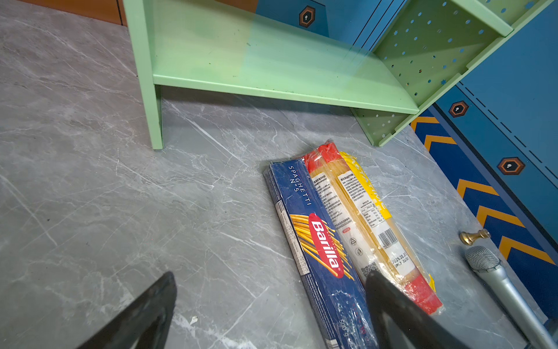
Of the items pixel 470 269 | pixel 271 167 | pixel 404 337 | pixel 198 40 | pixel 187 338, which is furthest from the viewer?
pixel 470 269

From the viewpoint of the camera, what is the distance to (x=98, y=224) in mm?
222

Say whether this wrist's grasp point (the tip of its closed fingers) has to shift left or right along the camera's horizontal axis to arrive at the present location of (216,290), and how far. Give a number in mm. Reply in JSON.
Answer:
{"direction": "left", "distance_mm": 64}

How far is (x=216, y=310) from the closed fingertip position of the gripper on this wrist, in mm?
172

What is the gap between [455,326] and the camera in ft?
1.075

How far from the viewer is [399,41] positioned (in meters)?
0.446

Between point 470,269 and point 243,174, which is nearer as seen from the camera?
point 243,174

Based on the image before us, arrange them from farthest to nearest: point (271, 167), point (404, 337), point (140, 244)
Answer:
point (271, 167), point (140, 244), point (404, 337)

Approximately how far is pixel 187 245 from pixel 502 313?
59.6 cm

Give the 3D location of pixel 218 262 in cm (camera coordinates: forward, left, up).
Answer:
(24.7, 6.7, -10.8)

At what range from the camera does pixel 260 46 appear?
297 mm

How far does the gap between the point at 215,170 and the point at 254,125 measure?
0.129m

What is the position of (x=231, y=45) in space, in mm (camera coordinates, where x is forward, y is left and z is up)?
(270, 56, 162)

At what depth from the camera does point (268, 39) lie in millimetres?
320

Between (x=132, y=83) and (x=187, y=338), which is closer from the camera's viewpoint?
(x=187, y=338)

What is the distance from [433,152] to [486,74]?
0.232 meters

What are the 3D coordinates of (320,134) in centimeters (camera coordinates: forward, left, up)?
(45.6, -11.3, 7.9)

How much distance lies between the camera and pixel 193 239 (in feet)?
0.818

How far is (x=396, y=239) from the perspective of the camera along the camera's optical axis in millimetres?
302

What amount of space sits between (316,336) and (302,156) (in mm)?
254

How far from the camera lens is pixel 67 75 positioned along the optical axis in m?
0.299

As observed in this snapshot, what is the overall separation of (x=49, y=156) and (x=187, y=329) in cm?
25.2

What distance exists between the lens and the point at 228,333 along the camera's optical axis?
21.6cm

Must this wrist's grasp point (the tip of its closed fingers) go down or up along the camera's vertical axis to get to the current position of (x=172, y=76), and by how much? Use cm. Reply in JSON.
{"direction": "up", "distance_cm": 14.2}

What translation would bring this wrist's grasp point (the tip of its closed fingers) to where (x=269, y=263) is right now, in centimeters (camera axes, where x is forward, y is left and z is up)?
(17.5, 0.3, -6.8)

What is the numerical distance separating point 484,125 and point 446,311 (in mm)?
508

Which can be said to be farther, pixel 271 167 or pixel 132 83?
pixel 132 83
